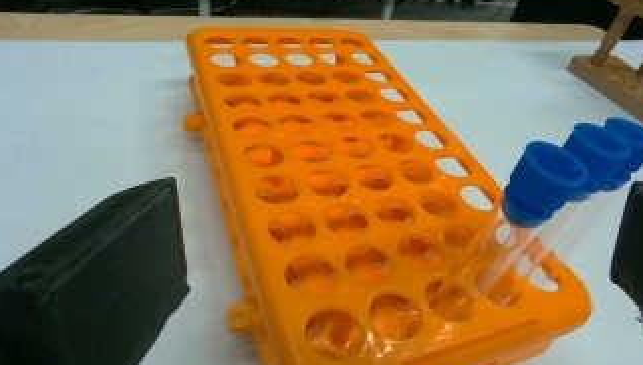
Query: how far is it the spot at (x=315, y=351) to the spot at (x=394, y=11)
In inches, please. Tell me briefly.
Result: Looks like 91.3 in.
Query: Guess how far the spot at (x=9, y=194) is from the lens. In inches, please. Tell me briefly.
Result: Estimated at 8.9 in.
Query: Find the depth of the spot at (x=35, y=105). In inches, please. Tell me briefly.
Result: 11.0 in.
